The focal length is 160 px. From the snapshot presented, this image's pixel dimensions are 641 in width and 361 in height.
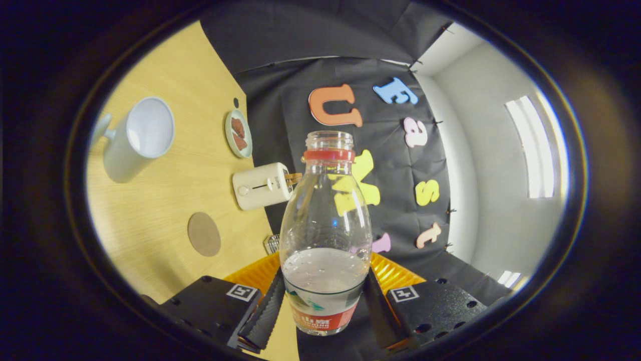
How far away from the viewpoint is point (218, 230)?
0.993ft

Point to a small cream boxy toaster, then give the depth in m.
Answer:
(261,186), 0.438 m

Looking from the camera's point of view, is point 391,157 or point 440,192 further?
point 440,192

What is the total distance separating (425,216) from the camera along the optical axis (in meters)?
1.08

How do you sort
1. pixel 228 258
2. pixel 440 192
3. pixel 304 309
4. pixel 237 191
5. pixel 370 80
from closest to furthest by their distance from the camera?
pixel 304 309 → pixel 228 258 → pixel 237 191 → pixel 370 80 → pixel 440 192

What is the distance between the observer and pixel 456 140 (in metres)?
1.22

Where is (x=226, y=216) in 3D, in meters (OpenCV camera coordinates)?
(-0.255, 0.090, 0.365)

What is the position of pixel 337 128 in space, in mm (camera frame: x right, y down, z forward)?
(68, -371, 856)

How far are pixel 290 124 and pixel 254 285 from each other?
2.779ft

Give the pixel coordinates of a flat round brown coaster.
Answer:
(203, 233)

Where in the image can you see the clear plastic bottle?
[325, 235]

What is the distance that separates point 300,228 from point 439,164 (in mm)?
1377

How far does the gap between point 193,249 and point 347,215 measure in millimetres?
280

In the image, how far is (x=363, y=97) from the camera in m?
0.88

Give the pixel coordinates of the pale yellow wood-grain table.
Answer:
[165,210]

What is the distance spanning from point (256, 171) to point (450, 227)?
1.75m

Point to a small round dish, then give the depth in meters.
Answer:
(238, 133), 0.542 meters

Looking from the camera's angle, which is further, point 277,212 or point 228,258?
point 277,212

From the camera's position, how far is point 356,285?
86 millimetres

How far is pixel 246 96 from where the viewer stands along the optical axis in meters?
0.73

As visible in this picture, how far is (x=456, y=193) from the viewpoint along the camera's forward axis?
123.4 centimetres

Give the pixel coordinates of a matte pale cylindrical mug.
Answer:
(135, 138)

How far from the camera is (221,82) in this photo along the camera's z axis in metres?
0.40
